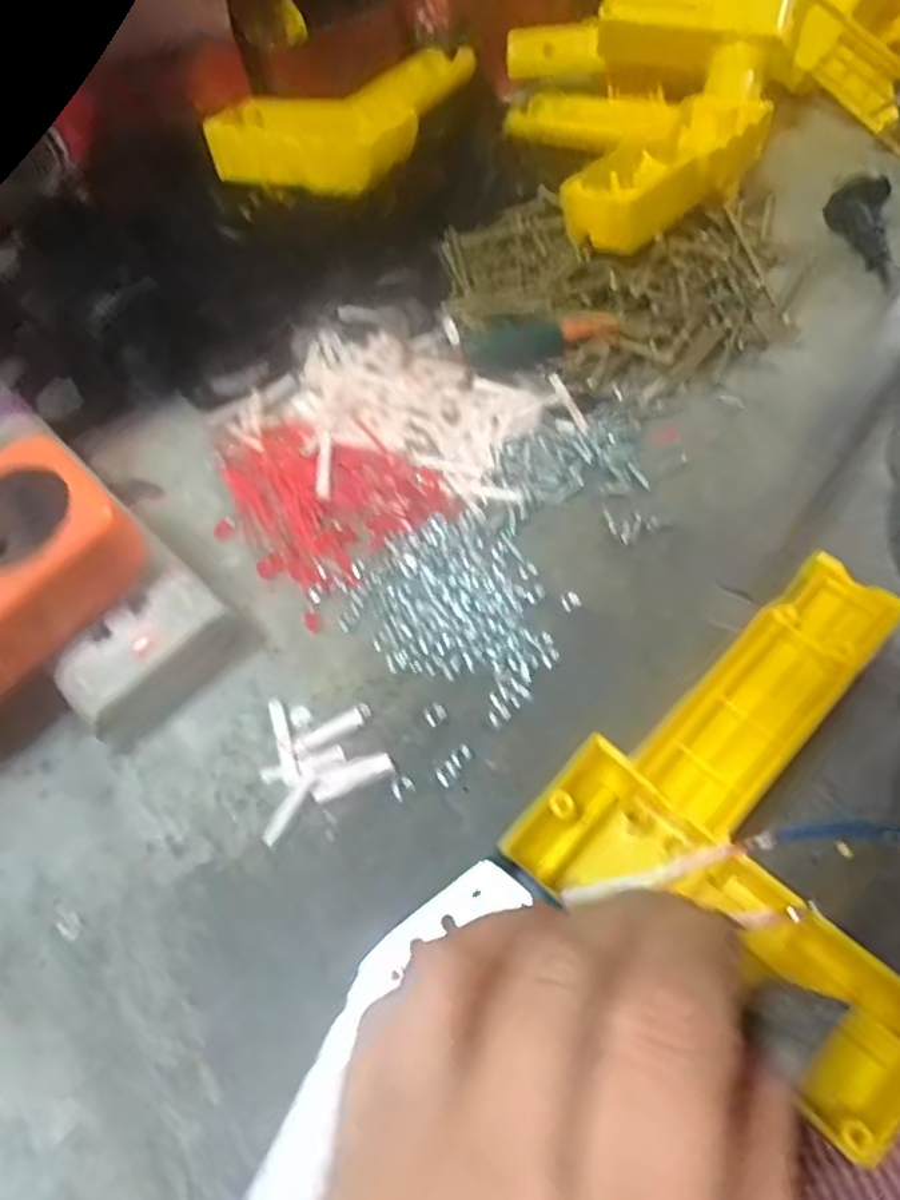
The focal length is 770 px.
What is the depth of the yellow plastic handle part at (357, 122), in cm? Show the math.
Edge pixels: (206, 143), (476, 67)
Physical size: about 15.9 cm
Size in the image = sqrt((476 - 206)^2 + (143 - 67)^2) = 280 px
Distance from the camera = focal length * physical size / size in the image = 770 * 15.9 / 280 = 43.7 cm
